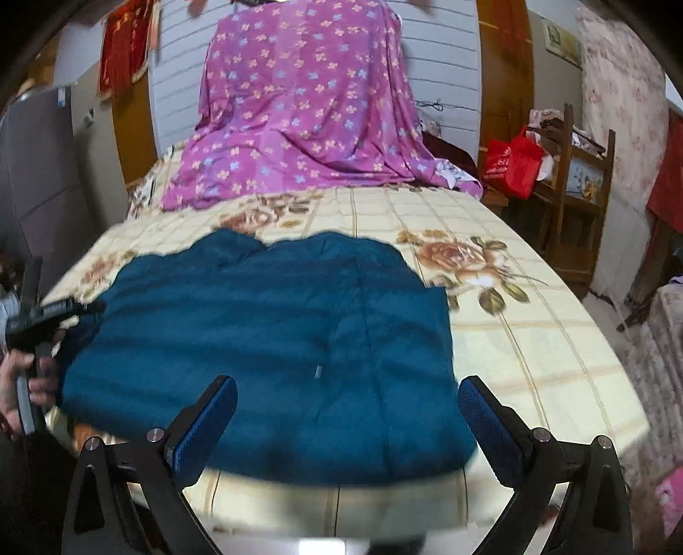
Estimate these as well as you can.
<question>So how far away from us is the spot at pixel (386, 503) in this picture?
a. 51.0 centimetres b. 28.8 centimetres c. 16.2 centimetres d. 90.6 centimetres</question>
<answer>c. 16.2 centimetres</answer>
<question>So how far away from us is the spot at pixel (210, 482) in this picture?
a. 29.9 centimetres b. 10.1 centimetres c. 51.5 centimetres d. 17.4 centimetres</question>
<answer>d. 17.4 centimetres</answer>
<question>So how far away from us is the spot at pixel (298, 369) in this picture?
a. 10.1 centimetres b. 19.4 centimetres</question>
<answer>b. 19.4 centimetres</answer>
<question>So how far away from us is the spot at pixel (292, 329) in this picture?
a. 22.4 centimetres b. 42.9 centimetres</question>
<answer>a. 22.4 centimetres</answer>
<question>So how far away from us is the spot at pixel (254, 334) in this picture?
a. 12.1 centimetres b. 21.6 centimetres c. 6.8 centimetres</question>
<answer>b. 21.6 centimetres</answer>
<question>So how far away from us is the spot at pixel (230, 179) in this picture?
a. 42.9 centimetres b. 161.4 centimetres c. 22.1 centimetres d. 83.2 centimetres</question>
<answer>d. 83.2 centimetres</answer>
